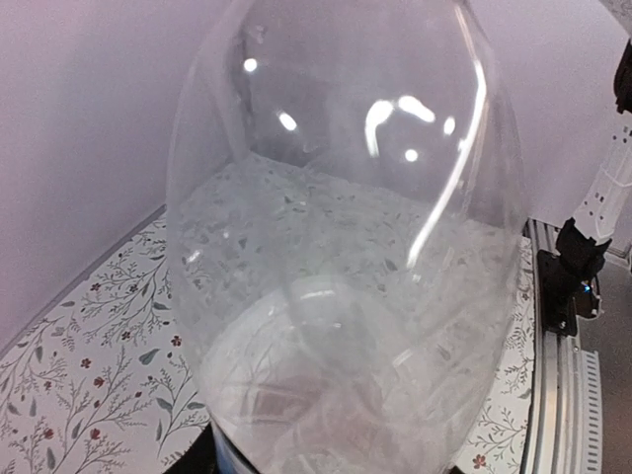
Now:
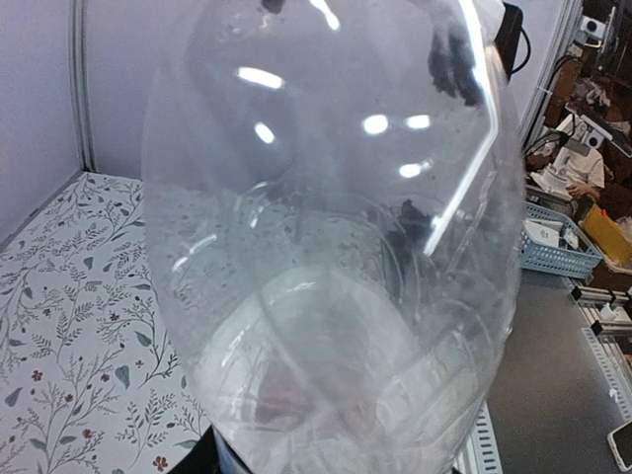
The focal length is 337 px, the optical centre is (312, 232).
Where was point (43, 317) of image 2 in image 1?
[192, 287]
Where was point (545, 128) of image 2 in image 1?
out of view
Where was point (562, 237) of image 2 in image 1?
out of view
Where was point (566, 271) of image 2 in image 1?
out of view
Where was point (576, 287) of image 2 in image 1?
out of view
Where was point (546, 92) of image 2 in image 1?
out of view
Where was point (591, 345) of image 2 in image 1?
out of view
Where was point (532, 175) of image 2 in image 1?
out of view
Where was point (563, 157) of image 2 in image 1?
out of view
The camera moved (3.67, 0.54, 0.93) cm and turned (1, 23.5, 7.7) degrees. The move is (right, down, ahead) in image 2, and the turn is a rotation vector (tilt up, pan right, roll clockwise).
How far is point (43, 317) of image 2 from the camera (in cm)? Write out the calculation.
Same point in image 1: (192, 287)
Lens distortion: too large to triangulate
Depth ~ 36.9 cm
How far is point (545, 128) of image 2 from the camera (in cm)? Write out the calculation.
Same point in image 1: out of view, so can't triangulate
Depth ~ 61.8 cm
